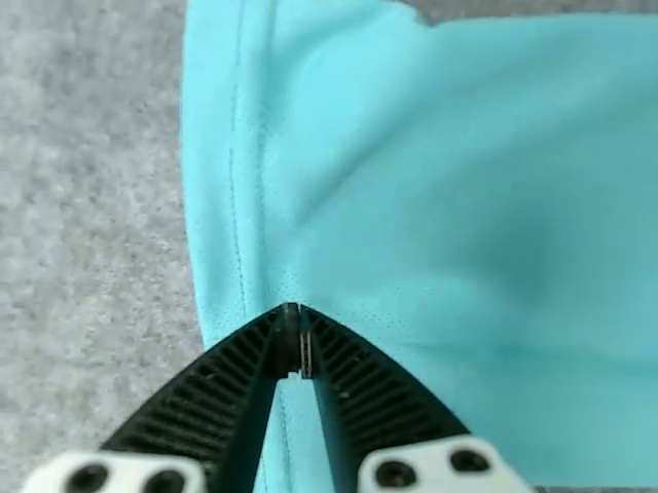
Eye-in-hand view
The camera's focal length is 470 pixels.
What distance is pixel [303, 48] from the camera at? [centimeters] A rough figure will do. Approx. 11 cm
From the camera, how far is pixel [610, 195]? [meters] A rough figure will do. Approx. 0.12 m
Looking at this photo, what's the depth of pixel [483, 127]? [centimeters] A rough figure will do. Approx. 11 cm
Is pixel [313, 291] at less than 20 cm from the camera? Yep
